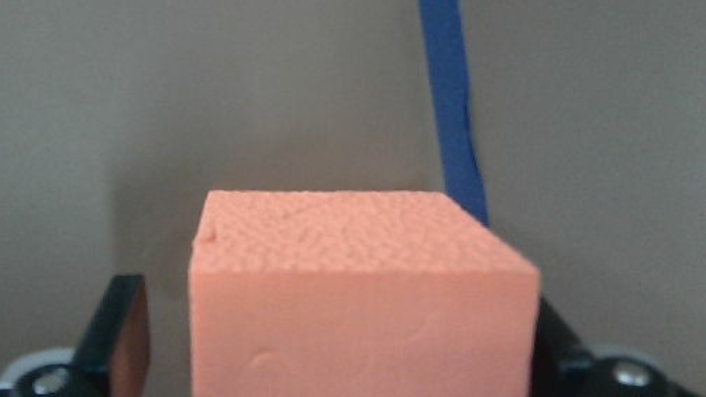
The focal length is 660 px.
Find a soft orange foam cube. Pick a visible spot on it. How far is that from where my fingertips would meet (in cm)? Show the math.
Where the fingertips would meet: at (316, 301), depth ≈ 15.9 cm
Soft orange foam cube: at (362, 320), depth ≈ 10.8 cm
Forward = object depth - fingertip depth = 10.8 - 15.9 = -5.1 cm
Right of the fingertips ≈ 0.4 cm
Down from the fingertips ≈ -0.9 cm
Total distance = √(forward² + right² + down²) = √((-5.1)² + 0.4² + (-0.9)²) = 5.2 cm
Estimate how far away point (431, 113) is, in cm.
16.7
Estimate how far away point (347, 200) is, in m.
0.157
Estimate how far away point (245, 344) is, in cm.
10.8
